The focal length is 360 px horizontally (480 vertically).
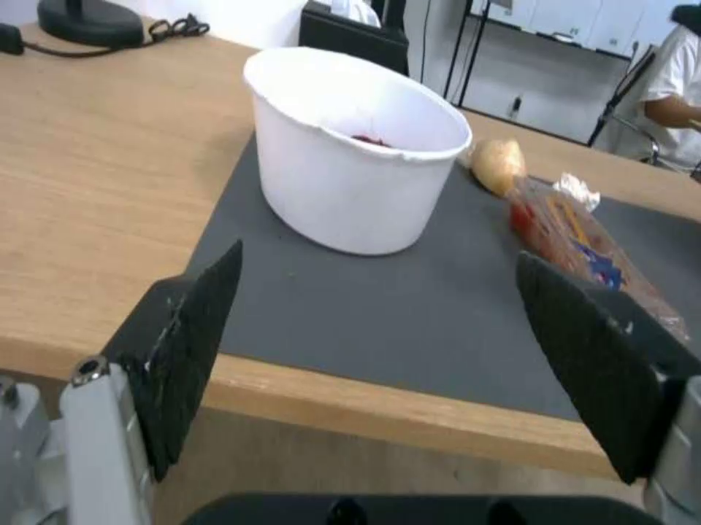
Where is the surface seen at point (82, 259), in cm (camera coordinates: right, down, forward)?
(-19.9, -0.2, 26.3)

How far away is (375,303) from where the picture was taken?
30.1 centimetres

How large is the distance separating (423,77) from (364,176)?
3005 mm

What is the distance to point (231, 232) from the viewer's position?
0.319 meters

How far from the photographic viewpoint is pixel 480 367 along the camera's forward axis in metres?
0.281

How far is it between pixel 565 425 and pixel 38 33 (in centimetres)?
76.6

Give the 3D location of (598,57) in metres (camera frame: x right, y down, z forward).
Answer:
(2.017, -1.261, 2.881)

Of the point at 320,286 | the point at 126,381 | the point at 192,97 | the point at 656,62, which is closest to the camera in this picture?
the point at 126,381

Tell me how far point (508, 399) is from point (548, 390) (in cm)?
4.0

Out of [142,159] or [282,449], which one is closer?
[142,159]

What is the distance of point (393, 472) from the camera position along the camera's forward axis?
3.478 ft

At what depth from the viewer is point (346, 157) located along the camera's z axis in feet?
0.898

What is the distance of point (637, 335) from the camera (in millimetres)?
80

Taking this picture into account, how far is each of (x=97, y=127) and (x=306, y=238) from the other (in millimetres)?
262

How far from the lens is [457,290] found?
0.338 metres

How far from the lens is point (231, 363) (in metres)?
0.236

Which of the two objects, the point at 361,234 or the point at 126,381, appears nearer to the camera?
the point at 126,381

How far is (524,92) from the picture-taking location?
3027mm

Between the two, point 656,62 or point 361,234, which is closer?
point 361,234

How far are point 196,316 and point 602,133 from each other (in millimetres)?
2632

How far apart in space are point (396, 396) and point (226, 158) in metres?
0.284

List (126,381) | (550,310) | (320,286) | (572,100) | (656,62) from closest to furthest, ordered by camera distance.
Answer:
(126,381)
(550,310)
(320,286)
(656,62)
(572,100)

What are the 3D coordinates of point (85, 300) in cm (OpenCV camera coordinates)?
(-18.0, 1.8, 24.0)
